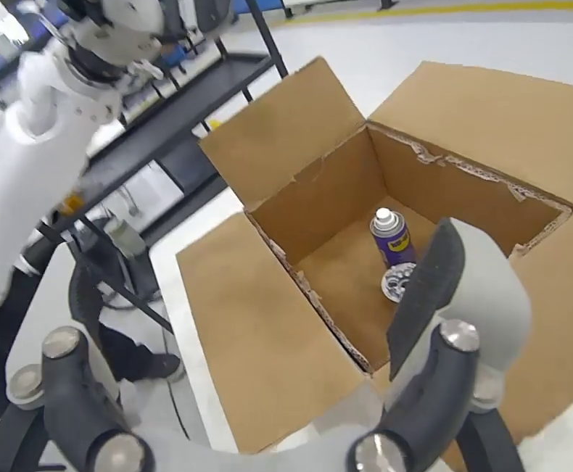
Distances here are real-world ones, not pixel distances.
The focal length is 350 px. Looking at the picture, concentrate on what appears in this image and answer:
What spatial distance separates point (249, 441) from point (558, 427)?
29.6 centimetres

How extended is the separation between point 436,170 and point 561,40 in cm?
186.9

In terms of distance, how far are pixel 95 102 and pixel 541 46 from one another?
2.135m

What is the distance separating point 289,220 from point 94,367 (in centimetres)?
49.1

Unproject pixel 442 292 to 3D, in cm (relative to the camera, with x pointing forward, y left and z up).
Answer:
(8.4, -3.6, -1.4)

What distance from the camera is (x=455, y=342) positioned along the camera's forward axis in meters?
0.076

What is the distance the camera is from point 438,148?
0.416 meters

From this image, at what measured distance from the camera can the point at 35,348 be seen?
0.270 feet

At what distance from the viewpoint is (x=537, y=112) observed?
0.361 m

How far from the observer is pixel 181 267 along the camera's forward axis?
46.5 centimetres

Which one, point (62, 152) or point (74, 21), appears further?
point (62, 152)

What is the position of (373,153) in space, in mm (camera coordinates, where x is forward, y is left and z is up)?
(558, -138, 126)

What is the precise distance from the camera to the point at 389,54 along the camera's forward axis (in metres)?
2.248

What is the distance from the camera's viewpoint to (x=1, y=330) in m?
0.840

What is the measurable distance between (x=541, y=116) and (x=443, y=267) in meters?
0.377

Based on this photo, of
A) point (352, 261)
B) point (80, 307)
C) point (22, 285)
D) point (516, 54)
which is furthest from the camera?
point (516, 54)

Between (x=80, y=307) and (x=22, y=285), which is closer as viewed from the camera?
(x=80, y=307)

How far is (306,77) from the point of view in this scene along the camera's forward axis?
0.515 m

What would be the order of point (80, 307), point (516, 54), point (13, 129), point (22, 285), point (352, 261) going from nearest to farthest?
1. point (80, 307)
2. point (13, 129)
3. point (352, 261)
4. point (22, 285)
5. point (516, 54)

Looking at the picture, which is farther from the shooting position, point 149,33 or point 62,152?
point 62,152

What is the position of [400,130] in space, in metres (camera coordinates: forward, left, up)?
(0.462, -0.151, 0.136)

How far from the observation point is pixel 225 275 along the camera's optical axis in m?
0.428

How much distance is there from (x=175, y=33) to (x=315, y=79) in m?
0.273
